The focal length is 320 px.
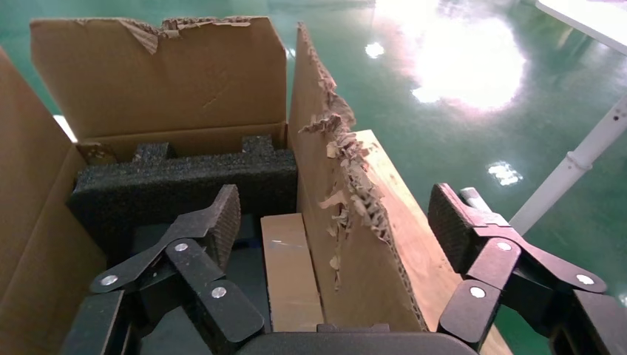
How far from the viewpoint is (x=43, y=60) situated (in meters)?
0.32

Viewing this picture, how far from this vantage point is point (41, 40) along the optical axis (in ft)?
1.00

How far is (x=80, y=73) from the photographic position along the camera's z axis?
1.100 ft
